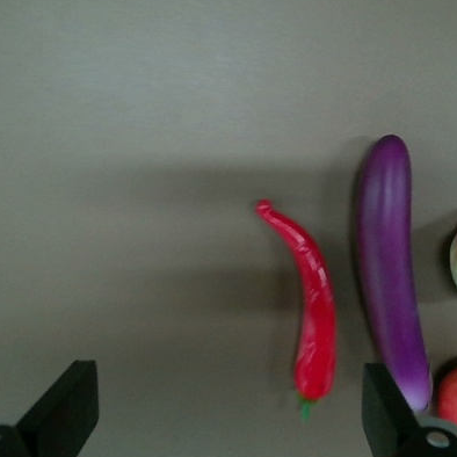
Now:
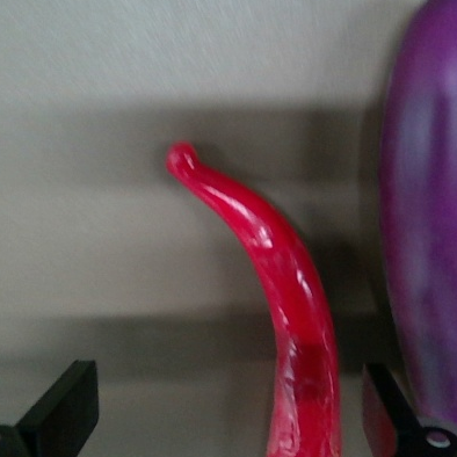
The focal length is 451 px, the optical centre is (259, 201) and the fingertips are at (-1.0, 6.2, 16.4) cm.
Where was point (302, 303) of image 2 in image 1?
[317, 279]
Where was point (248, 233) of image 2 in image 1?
[294, 243]
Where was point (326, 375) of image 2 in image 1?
[329, 314]
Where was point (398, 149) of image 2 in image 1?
[364, 208]
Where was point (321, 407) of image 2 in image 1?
[327, 330]
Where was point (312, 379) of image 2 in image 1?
[323, 317]
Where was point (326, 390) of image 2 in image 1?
[329, 322]
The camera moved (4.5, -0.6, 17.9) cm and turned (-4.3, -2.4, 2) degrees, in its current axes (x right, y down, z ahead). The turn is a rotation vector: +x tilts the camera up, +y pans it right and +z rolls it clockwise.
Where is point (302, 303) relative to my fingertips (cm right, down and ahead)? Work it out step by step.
In image 1: (317, 279)
Lens distortion: small
Corrected for the turn = (317, 279) rotated by (4.3, 2.4, -2) degrees = (338, 243)
Parallax in y = 243 - 303 = -60 px
Pixels from centre = 243 - 201 = 42 px
Depth = (focal length × move down - pixels from centre × move ahead) / parallax = (451 × (-0.6) - 42 × 17.9) / (-60) = (-270.6 - 751.8) / (-60) = -1022.4 / (-60) = 17.0 cm
Right of the camera = (x - centre x) × depth / focal length = (302 - 259) × 17.0 / 451 = 1.6 cm
Down from the camera = (y - centre y) × depth / focal length = (303 - 201) × 17.0 / 451 = 3.8 cm
From the fingertips = (right, down, depth) - fingertips = (1.6, 3.8, 17.0) - (-1.0, 6.2, 16.4) = (2.6, -2.4, 0.6) cm
If I closed now, would that point be between the fingertips? no
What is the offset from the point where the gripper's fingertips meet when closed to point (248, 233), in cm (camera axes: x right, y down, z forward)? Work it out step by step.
In image 1: (294, 243)
Lens distortion: small
Corrected for the turn = (294, 243) rotated by (4.3, 2.4, -2) degrees = (314, 208)
Parallax in x = 314 - 248 = 66 px
Pixels from centre = 314 - 259 = 55 px
Depth = (focal length × move right - pixels from centre × move ahead) / parallax = (451 × 4.5 - 55 × 17.9) / 66 = (2029.5 - 984.5) / 66 = 1045 / 66 = 15.8 cm
Right of the camera = (x - centre x) × depth / focal length = (248 - 259) × 15.8 / 451 = -0.4 cm
Down from the camera = (y - centre y) × depth / focal length = (233 - 201) × 15.8 / 451 = 1.1 cm
From the fingertips = (right, down, depth) - fingertips = (-0.4, 1.1, 15.8) - (-1.0, 6.2, 16.4) = (0.6, -5.1, -0.6) cm
If I closed now, would that point be between the fingertips? no
